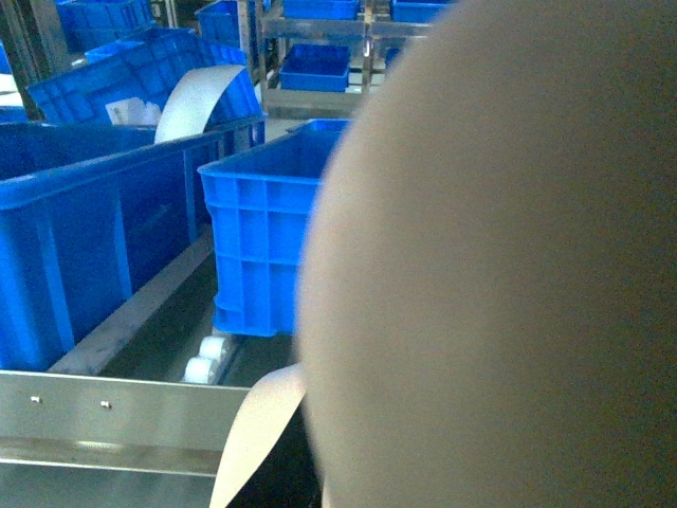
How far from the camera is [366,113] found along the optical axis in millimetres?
65

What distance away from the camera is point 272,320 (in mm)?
432

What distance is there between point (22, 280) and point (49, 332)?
5.8cm

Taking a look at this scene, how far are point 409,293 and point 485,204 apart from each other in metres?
0.014

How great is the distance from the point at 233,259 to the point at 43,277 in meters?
0.155

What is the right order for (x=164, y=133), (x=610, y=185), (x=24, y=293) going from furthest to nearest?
(x=164, y=133), (x=24, y=293), (x=610, y=185)

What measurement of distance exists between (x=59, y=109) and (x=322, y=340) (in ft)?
3.185

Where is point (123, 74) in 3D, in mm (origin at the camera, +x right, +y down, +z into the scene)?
(-460, -388, 868)

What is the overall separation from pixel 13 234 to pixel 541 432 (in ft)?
1.257

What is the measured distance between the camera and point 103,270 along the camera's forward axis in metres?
0.425

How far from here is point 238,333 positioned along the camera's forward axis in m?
0.447

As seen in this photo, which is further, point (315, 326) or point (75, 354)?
point (75, 354)

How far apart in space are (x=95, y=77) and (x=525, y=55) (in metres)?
1.002

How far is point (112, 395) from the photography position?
1.180 feet

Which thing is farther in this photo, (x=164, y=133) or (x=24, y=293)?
(x=164, y=133)

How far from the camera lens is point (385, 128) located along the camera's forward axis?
0.058m

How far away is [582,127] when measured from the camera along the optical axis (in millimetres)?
47

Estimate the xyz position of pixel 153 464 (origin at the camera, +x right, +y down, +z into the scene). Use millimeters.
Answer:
(-176, 183, 385)

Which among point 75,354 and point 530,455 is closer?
point 530,455

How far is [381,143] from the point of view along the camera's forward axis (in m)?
0.058

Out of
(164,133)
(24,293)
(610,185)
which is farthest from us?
(164,133)

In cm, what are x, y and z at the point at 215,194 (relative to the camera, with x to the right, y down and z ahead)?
(-12.1, -6.3, 38.8)

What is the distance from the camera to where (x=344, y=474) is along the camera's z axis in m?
0.060
